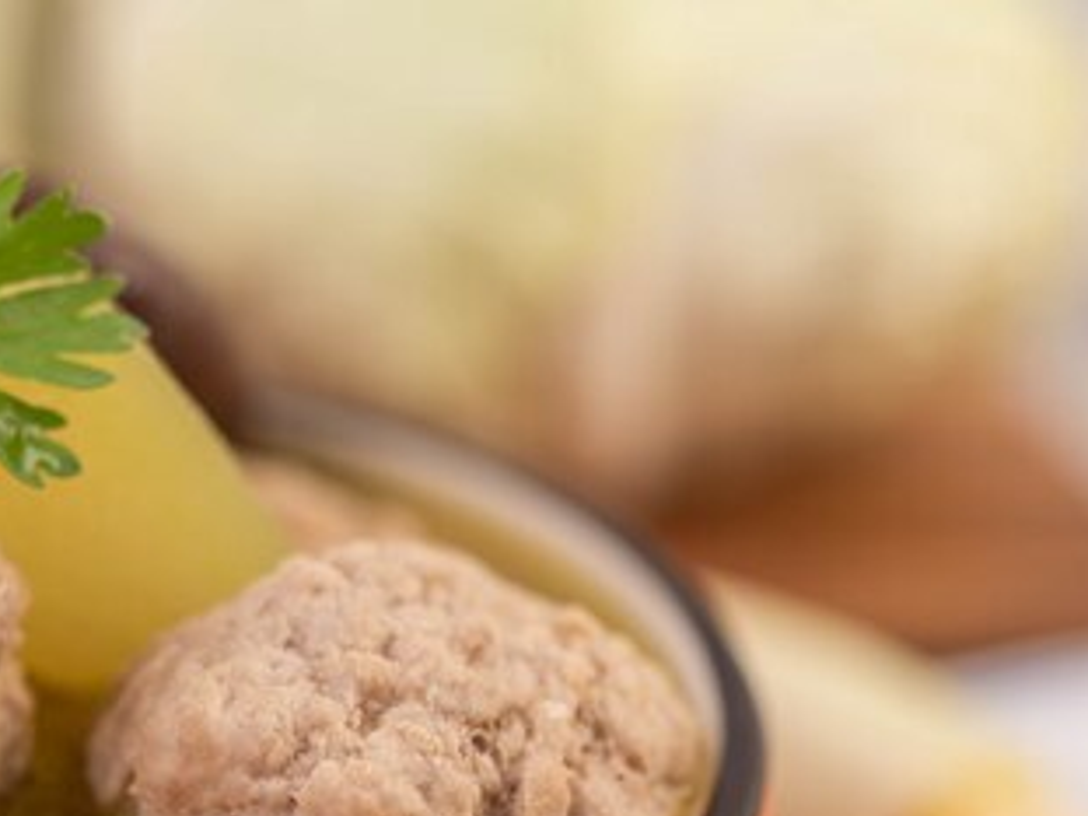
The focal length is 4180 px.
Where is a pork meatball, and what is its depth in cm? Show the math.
Location: (390, 751)
Endpoints: (89, 751), (697, 744)
Span in the image = sqrt((697 - 89)^2 + (751 - 744)^2) = 608 px
True span: about 3.9 cm
Depth = focal length * true span / span in the image = 4180 * 3.9 / 608 = 26.8 cm
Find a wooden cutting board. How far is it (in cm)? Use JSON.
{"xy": [928, 530], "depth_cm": 46.6}
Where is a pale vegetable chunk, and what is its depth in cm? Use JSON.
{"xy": [113, 509], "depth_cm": 28.0}
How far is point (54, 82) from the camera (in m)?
0.468
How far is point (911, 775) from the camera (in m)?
0.367
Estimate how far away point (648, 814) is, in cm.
27.5
